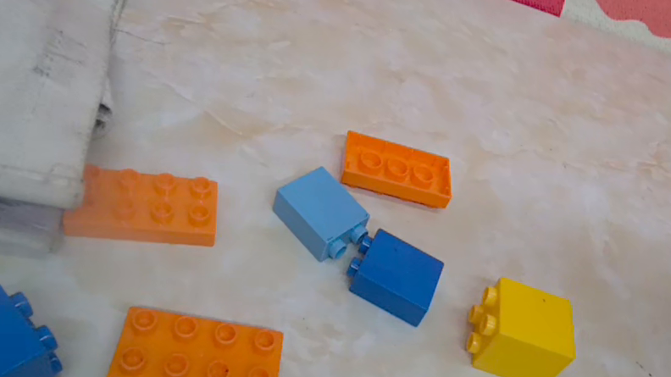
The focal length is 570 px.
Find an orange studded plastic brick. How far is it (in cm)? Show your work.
Pixel: (187, 358)
Opposite edges: (116, 349), (278, 371)
Size in the image = √((278 - 116)² + (371 - 349)²) = 163 px
Actual size ≈ 6.2 cm
Depth = focal length × actual size / size in the image = 570 × 6.2 / 163 = 21.7 cm
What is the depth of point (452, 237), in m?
0.331
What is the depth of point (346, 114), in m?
0.364
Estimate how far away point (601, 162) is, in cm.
42.5
